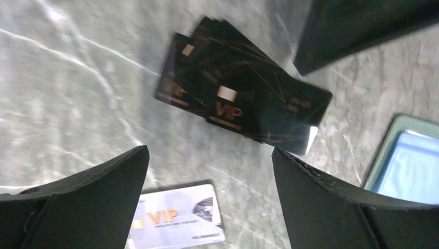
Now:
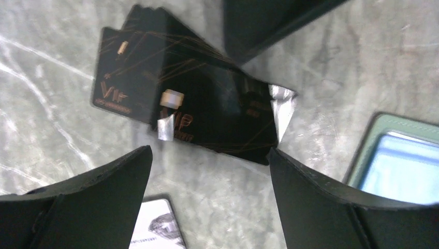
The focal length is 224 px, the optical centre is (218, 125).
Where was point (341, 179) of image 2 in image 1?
[364, 170]
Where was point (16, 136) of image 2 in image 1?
[79, 123]
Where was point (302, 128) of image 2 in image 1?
[334, 125]
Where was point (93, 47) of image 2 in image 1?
[161, 48]
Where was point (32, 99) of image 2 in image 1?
[99, 90]
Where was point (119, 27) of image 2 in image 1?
[186, 33]
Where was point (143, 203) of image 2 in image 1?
[188, 188]
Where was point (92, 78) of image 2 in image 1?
[156, 74]
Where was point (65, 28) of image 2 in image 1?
[139, 31]
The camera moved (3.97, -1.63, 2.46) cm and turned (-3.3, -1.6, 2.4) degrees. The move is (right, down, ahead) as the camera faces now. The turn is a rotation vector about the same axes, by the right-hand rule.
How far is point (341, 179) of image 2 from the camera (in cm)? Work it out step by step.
Same point in image 1: (364, 170)
Lens distortion: small
Corrected for the turn = (364, 170) rotated by (3.3, 1.6, -2.4) degrees = (373, 151)
Parallax in x = 373 − 341 = 32 px
Pixels from centre = 373 − 218 = 155 px
Depth = (focal length × move right − pixels from centre × move ahead) ÷ parallax = (224 × 3.97 − 155 × 2.46) ÷ 32 = (889.28 − 381.3) ÷ 32 = 507.98 ÷ 32 = 15.9 cm
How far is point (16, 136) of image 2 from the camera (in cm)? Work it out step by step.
Same point in image 1: (79, 123)
Lens distortion: small
Corrected for the turn = (79, 123) rotated by (3.3, 1.6, -2.4) degrees = (87, 116)
Parallax in x = 87 − 16 = 71 px
Pixels from centre = 87 − 218 = -131 px
Depth = (focal length × move right − pixels from centre × move ahead) ÷ parallax = (224 × 3.97 − (-131) × 2.46) ÷ 71 = (889.28 − (-322.26)) ÷ 71 = 1211.54 ÷ 71 = 17.1 cm
